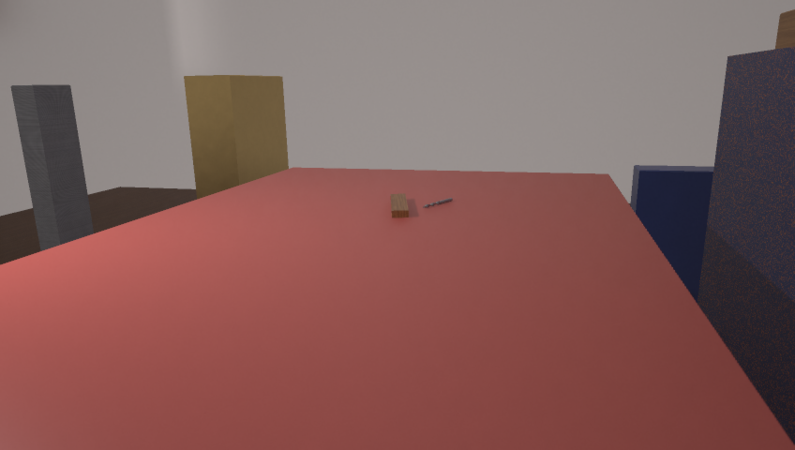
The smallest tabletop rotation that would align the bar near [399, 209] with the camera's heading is 1°.
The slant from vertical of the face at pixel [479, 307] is 90°.
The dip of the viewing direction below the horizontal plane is 14°.
